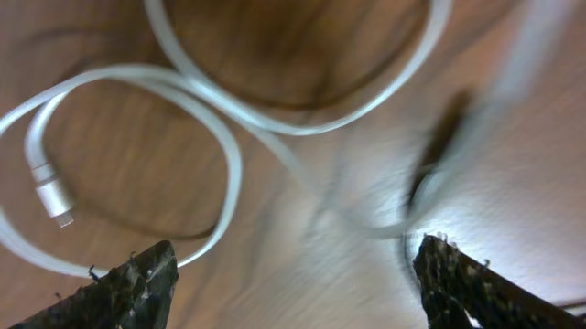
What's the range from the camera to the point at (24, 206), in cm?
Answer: 15.3
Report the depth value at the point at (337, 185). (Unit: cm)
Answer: 13.9
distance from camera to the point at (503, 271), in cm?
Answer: 15.4
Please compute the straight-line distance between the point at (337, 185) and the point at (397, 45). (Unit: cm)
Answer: 6.4
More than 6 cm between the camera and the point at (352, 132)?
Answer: Yes.
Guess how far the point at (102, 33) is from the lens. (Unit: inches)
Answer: 4.6
